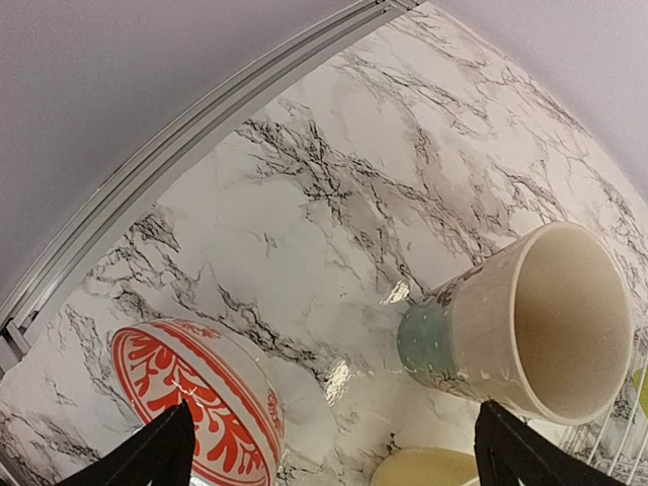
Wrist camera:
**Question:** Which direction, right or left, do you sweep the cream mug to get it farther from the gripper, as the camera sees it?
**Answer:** right

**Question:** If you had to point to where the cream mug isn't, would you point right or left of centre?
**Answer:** left

